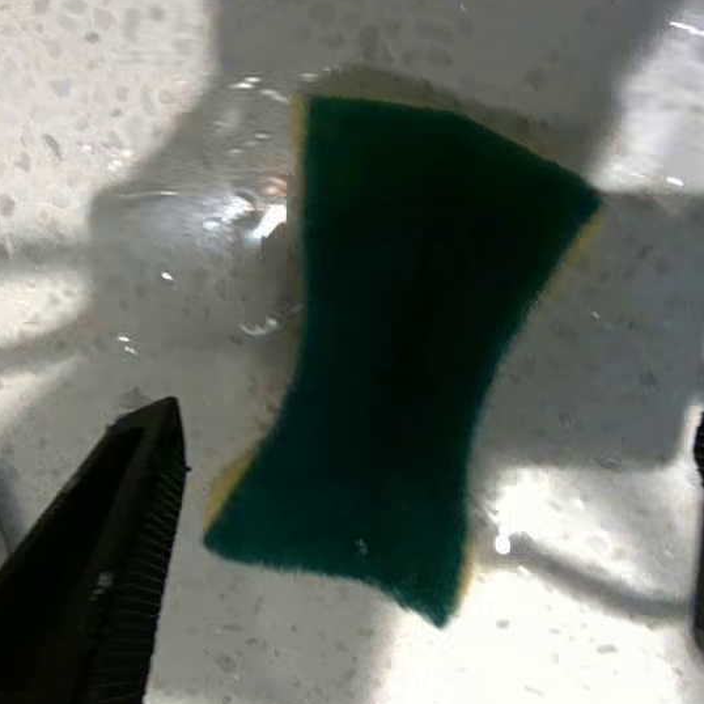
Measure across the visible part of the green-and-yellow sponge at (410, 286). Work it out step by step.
True span ≈ 9.4 cm
Opposite edges: (320, 573), (464, 118)
Span in pixels = √((464 − 320)² + (573 − 118)²) = 477 px
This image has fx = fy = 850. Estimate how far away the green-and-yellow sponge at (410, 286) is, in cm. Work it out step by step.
Depth = focal length × true span / span in pixels = 850 × 9.4 / 477 = 16.8 cm
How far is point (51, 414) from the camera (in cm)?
18.9
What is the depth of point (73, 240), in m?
0.173
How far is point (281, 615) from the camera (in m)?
0.212
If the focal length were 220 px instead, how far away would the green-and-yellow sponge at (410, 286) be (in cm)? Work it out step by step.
Depth = focal length × true span / span in pixels = 220 × 9.4 / 477 = 4.3 cm
